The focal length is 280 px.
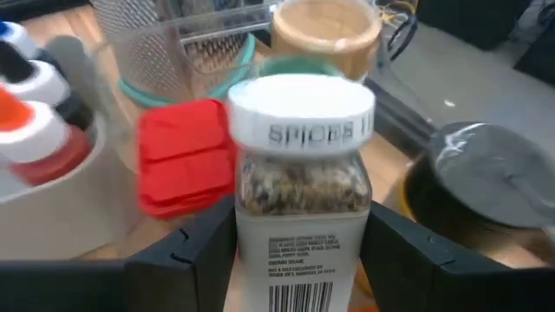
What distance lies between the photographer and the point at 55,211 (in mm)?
139

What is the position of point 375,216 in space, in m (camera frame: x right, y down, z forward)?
(0.031, 0.018, 0.086)

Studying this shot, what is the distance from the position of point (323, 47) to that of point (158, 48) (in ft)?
0.484

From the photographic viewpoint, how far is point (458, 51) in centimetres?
185.4

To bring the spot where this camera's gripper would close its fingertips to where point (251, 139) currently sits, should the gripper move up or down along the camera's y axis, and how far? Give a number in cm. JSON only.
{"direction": "up", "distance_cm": 2.3}

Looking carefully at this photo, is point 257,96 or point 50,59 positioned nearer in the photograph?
point 257,96

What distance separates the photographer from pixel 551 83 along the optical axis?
64.58 inches

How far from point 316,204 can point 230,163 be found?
0.195ft

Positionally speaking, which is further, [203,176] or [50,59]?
[50,59]

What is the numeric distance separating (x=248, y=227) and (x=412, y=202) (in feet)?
0.193

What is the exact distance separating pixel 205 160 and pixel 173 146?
1.8cm

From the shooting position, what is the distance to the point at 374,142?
246 mm

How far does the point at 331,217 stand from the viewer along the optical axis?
8.3cm

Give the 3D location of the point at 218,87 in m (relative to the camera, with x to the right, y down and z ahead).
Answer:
(-0.055, -0.068, 0.275)

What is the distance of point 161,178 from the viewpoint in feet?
0.408

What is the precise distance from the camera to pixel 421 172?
0.096 m

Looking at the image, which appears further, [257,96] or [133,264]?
[257,96]

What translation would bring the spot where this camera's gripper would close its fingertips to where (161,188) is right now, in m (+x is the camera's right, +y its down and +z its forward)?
(-0.060, -0.005, 0.012)

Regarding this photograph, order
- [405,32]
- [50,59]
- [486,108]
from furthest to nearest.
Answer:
[405,32], [486,108], [50,59]

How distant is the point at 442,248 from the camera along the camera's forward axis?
2.55 inches

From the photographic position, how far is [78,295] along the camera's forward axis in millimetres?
35

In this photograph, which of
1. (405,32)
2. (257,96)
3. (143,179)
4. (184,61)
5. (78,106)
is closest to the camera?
(257,96)

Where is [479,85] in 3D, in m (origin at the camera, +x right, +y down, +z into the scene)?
(1.204, -0.428, 1.648)

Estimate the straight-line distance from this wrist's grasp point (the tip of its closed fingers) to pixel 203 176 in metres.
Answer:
0.046

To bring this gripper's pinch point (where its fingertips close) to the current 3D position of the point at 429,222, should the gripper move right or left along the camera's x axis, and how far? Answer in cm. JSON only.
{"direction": "right", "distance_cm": 4.1}

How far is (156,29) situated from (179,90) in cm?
5.2
